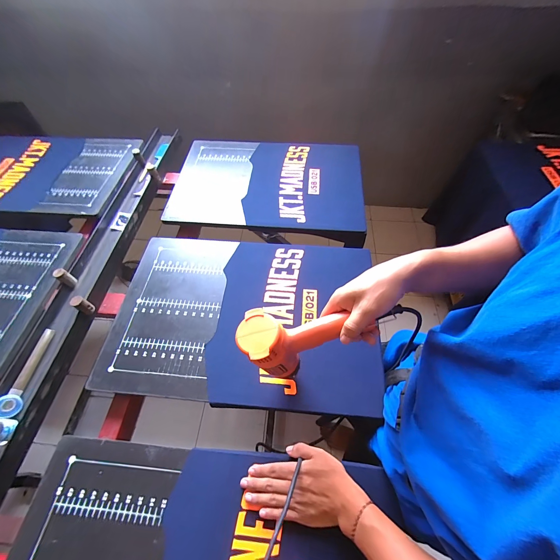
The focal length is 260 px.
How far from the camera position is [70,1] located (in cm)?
111.8

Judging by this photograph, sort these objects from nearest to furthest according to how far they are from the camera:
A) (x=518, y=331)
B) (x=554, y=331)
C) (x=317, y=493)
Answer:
1. (x=554, y=331)
2. (x=518, y=331)
3. (x=317, y=493)

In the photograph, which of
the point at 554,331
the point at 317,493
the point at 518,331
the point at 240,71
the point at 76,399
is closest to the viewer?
the point at 554,331

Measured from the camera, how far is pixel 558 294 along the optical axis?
0.216 meters

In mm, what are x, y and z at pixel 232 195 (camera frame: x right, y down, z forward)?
(-165, -291, 906)

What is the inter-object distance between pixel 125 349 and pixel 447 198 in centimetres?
129.3

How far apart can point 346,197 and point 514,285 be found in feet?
2.005

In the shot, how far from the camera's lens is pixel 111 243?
2.359 ft

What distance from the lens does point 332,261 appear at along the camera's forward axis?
27.17 inches

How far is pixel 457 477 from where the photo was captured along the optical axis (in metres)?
0.285

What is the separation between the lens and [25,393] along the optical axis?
0.522 meters

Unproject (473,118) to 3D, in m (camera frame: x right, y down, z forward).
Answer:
(0.995, -0.831, 1.351)

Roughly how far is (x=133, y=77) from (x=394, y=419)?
75.71 inches

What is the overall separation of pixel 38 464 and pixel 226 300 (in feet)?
4.694

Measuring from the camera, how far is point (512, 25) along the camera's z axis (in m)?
0.937

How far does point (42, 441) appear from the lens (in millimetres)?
1272

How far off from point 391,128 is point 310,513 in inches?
65.74

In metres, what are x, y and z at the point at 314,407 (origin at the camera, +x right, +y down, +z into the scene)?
(0.066, 0.244, 0.504)

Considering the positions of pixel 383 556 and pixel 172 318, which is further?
pixel 172 318

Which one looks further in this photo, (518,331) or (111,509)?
(111,509)

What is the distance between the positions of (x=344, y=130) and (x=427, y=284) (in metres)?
1.338

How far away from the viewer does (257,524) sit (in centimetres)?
41.7
